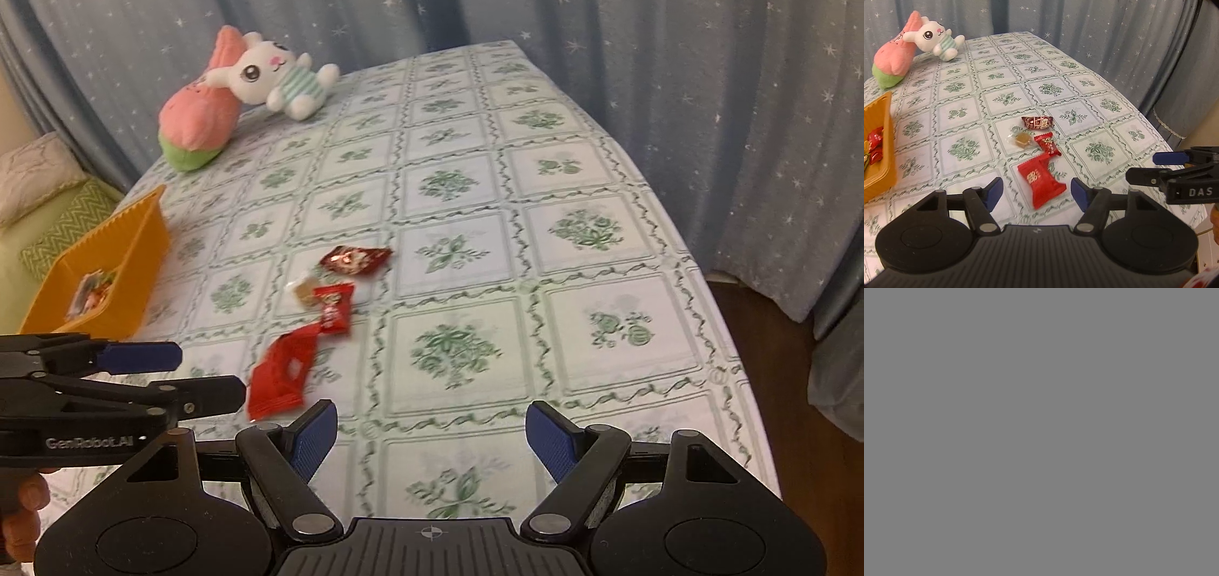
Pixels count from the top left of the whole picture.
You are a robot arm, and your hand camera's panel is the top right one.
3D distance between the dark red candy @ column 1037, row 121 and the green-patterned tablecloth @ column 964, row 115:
13.8 cm
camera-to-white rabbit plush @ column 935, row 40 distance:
34.2 cm
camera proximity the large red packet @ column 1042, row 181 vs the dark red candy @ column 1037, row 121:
the large red packet
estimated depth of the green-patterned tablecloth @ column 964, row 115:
28.4 cm
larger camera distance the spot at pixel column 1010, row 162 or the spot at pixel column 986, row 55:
the spot at pixel column 986, row 55
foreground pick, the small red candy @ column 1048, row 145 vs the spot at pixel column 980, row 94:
the small red candy @ column 1048, row 145
